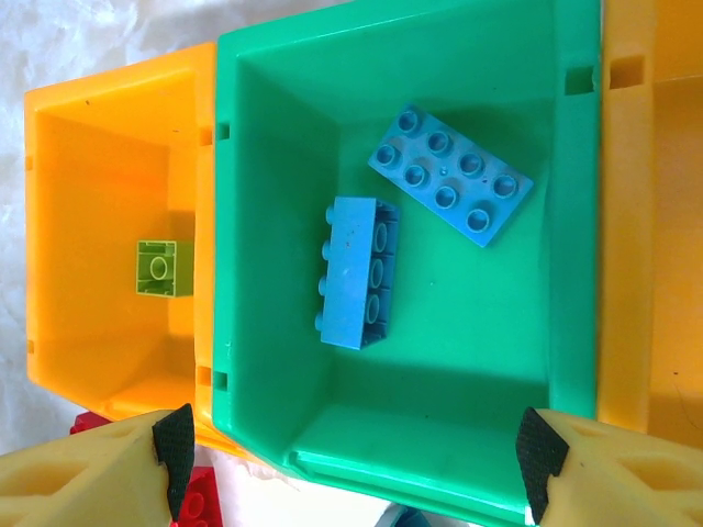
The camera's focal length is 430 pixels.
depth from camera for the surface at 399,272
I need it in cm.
20.5

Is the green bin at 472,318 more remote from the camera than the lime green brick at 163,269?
Nope.

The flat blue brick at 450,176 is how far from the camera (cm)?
17.5

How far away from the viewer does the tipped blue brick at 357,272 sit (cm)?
17.9

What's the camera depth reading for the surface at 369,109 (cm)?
19.5

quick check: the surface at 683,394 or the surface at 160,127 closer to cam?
surface at 683,394

